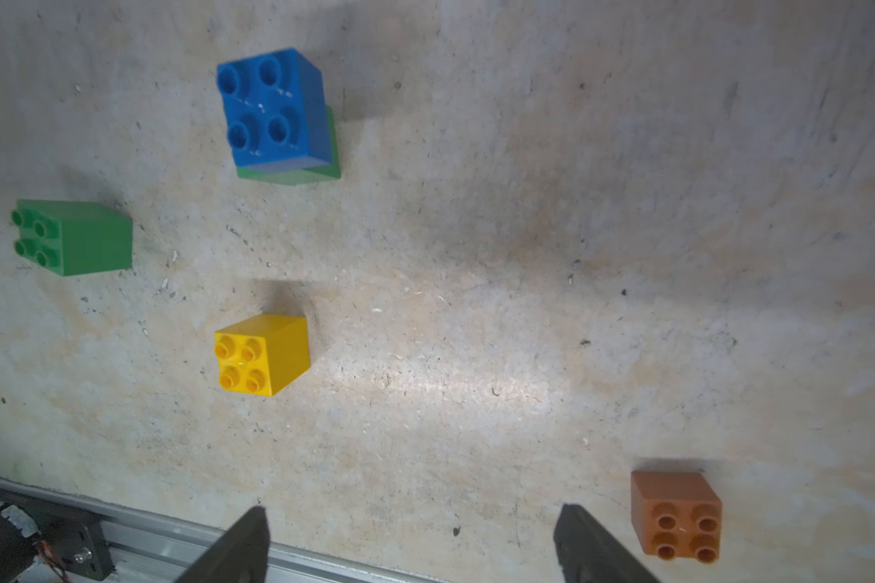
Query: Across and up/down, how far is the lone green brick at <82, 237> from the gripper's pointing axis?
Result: left 20.0cm / up 4.0cm
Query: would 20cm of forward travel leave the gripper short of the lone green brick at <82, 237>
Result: no
